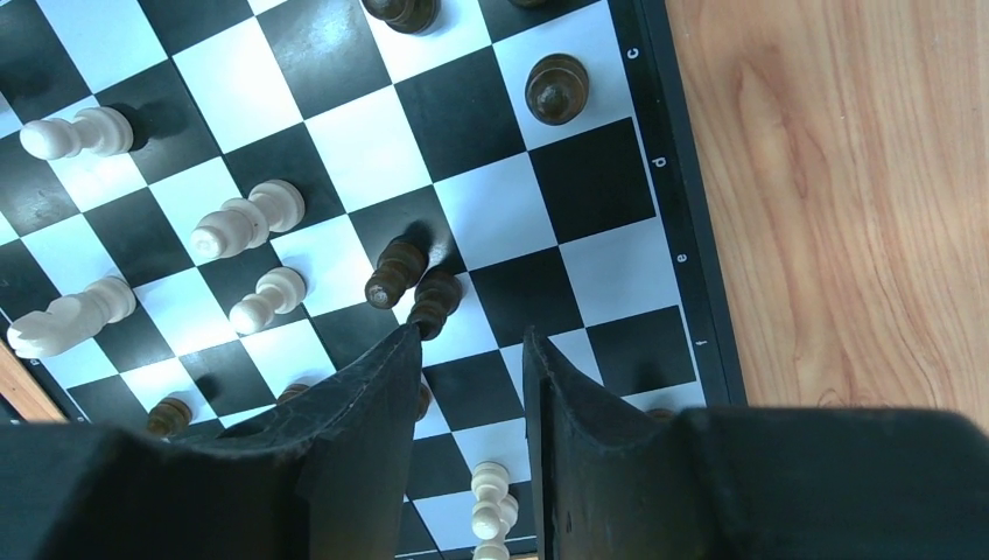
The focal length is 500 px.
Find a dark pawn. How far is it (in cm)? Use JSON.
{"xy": [558, 84], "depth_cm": 10.6}
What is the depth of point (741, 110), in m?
0.154
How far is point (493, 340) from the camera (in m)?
0.179
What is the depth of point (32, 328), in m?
0.160
